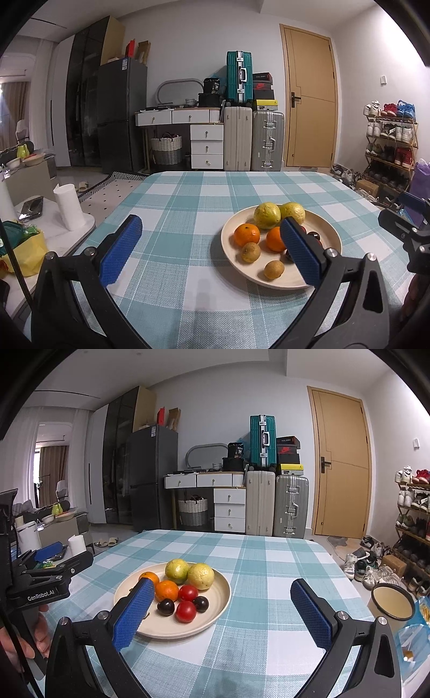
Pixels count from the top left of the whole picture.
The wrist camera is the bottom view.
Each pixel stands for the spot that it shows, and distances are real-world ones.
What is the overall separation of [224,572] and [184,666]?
23.2cm

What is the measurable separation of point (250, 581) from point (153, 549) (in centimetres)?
31.2

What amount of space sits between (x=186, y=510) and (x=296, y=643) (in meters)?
1.809

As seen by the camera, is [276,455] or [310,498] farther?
[310,498]

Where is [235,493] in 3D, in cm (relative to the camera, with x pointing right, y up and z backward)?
(13.5, 42.9, -170.0)

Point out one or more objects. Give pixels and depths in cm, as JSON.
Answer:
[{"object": "cream plate", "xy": [215, 607], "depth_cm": 24.4}, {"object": "checked tablecloth", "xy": [269, 563], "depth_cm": 39.0}]

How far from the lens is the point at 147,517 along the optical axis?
6.702 feet

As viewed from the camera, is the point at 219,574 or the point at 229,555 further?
the point at 229,555

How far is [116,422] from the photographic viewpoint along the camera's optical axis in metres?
1.831

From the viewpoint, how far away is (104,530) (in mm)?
2220

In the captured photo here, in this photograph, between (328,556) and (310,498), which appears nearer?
(328,556)

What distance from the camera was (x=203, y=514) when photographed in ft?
6.309

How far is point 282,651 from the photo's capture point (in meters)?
0.160

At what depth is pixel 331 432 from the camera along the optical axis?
1.573 m

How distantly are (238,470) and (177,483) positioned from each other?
712 mm

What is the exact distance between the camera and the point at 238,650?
6.68 inches

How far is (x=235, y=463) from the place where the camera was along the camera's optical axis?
1.652 m

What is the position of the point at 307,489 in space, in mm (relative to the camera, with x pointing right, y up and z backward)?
(849, 454, -1466)
